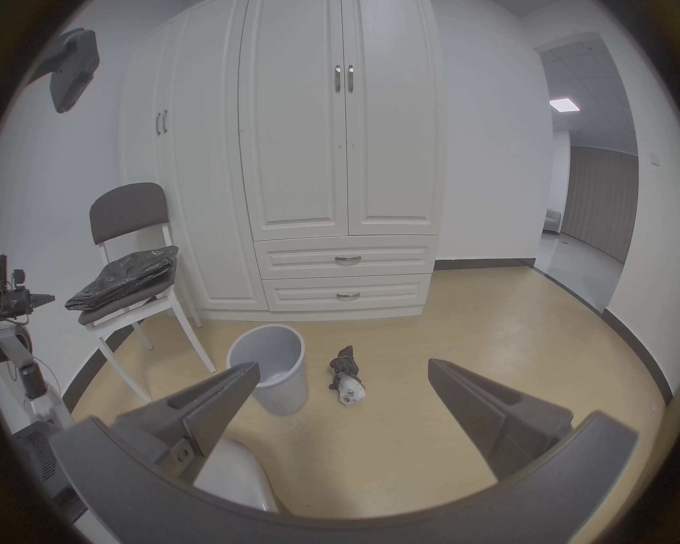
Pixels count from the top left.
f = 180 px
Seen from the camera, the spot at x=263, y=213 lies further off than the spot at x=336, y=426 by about 20 cm.
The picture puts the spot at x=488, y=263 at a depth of 142 cm.
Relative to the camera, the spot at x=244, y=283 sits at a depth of 82 cm.
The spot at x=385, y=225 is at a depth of 71 cm.
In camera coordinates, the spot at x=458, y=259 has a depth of 140 cm.
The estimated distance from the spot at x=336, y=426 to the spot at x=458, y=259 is 151 cm.
